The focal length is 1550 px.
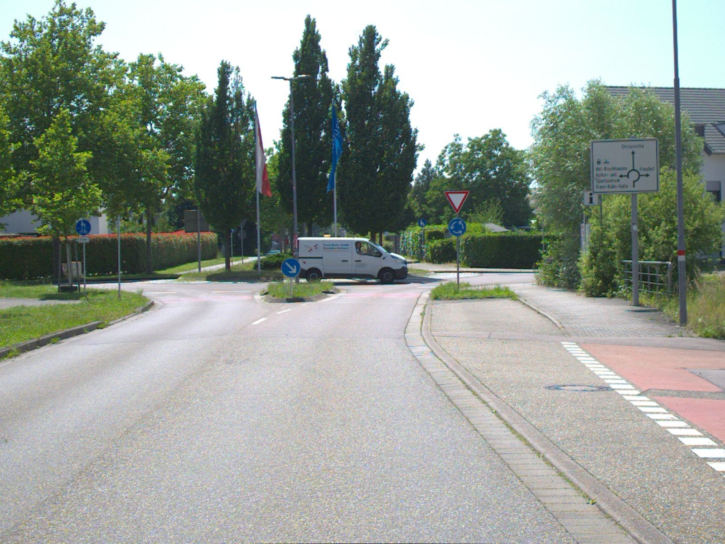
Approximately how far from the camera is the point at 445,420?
14.0 metres

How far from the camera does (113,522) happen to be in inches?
341

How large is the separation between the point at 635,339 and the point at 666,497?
17428 mm

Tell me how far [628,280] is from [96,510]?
3459 centimetres

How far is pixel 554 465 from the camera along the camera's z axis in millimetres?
11182

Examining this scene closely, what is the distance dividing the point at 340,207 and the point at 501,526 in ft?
233

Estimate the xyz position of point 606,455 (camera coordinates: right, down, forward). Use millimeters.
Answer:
(1802, 1345, 11447)

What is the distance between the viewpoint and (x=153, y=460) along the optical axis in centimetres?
1136

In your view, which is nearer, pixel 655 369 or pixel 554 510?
pixel 554 510

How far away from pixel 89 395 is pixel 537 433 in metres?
5.93

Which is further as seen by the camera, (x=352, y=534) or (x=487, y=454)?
(x=487, y=454)

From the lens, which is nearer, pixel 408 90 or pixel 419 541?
pixel 419 541

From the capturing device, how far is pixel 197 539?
829cm

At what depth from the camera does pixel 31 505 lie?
926 centimetres

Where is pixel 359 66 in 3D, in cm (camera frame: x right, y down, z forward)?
(-16, -960, 7310)

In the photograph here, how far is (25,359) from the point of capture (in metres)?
22.9

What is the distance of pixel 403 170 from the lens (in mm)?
72042

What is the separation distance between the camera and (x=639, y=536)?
8281 millimetres

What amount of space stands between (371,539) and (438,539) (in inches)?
14.0

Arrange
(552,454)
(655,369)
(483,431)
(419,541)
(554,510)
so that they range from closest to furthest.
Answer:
(419,541)
(554,510)
(552,454)
(483,431)
(655,369)

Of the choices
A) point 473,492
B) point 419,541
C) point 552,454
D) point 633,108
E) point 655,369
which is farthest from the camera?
point 633,108

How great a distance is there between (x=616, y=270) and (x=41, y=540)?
36.1 m

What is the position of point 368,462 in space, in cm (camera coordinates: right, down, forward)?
(4, 137, 1127)
